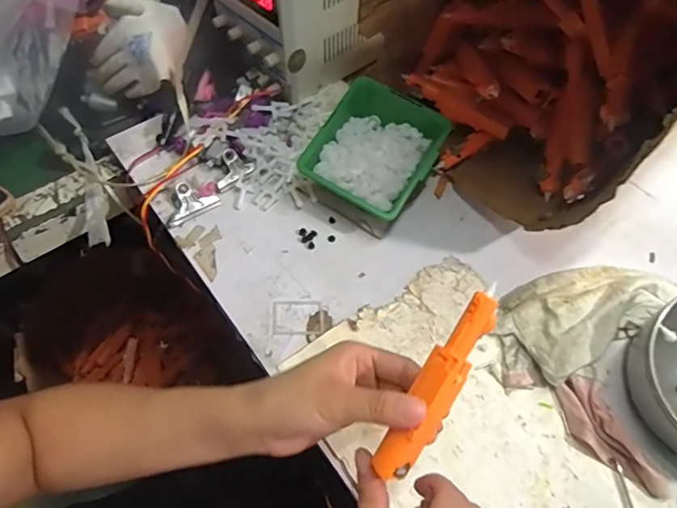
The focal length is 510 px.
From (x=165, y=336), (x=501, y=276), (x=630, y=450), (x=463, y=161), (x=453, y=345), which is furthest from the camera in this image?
(x=165, y=336)

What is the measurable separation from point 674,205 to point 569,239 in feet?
0.441

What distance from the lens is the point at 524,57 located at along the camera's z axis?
20.19 inches

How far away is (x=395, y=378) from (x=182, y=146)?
0.332m

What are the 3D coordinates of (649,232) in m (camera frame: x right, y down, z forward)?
(0.321, -0.022, 0.533)

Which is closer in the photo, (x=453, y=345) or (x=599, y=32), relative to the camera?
(x=453, y=345)

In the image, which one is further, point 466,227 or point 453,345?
point 466,227

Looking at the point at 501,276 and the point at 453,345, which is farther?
the point at 501,276

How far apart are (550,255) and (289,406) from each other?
0.328 meters

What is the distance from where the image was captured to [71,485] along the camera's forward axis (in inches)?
14.03

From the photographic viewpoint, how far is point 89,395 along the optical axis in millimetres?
362

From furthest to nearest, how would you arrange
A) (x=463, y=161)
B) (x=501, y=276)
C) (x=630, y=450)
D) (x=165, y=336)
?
(x=165, y=336)
(x=463, y=161)
(x=501, y=276)
(x=630, y=450)

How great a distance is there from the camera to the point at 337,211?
510mm

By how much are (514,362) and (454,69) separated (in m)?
0.317

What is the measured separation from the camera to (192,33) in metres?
0.550

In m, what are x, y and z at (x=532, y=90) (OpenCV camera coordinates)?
(0.195, -0.165, 0.517)

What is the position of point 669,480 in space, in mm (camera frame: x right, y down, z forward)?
(262, 180, 410)

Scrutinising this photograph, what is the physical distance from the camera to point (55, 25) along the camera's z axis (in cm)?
56.3

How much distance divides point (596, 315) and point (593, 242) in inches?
3.86

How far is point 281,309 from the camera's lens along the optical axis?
0.459 metres

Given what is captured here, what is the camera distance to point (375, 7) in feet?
1.604

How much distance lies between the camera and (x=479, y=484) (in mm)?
403

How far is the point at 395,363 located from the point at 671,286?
1.001 feet
